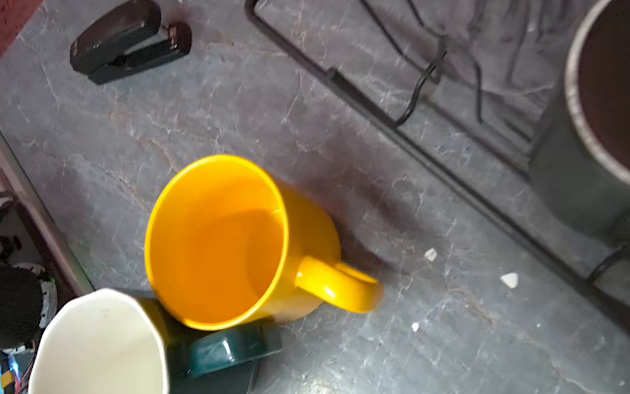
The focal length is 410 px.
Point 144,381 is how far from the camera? 24.6 cm
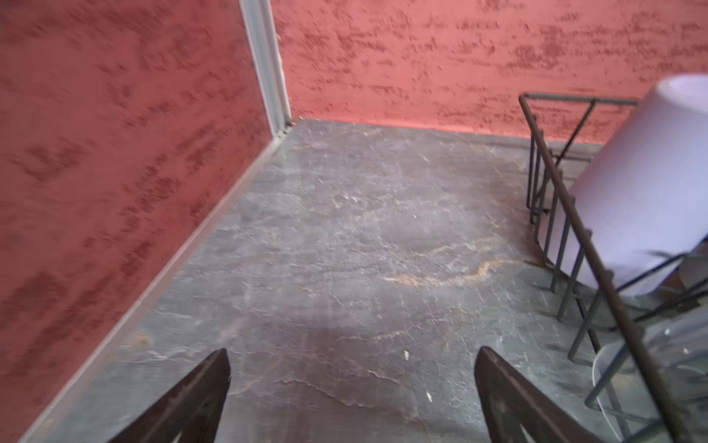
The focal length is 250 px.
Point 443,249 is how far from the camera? 26.5 cm
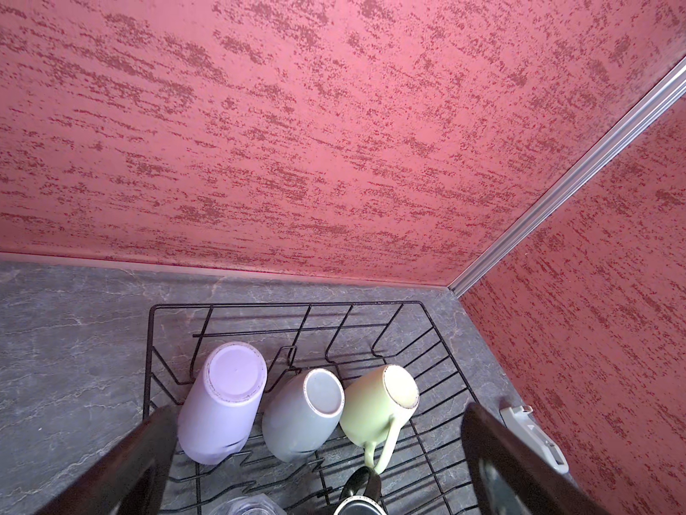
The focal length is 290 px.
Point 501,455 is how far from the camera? 8.0 cm
